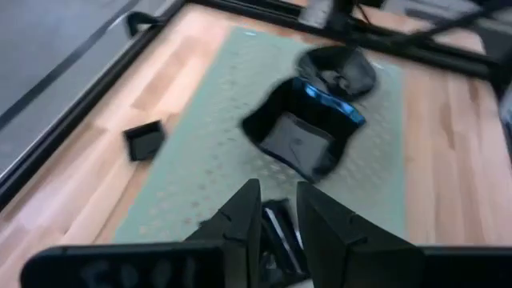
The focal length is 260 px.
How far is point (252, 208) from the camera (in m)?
0.078
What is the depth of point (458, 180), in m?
0.424
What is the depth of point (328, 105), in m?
0.248
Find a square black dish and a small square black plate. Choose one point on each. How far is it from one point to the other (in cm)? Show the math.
Square black dish: at (301, 126), depth: about 26.2 cm
Small square black plate: at (145, 137), depth: about 41.5 cm
Gap in the image plane: about 22.5 cm
Depth gap = 41.5 - 26.2 = 15.3 cm
Distance = sqrt(gap in the image plane^2 + depth gap^2) = sqrt(22.5^2 + 15.3^2) = 27.2 cm
